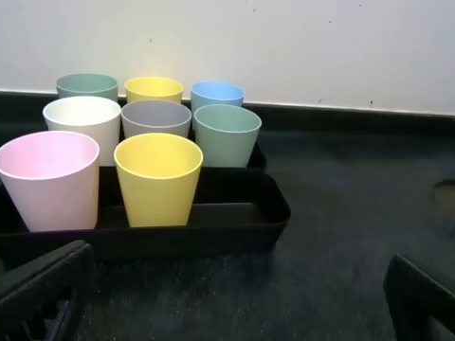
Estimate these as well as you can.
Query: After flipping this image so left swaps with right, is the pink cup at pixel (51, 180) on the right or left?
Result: right
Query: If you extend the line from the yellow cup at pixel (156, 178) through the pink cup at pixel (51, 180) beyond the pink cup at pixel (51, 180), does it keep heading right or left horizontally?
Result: left
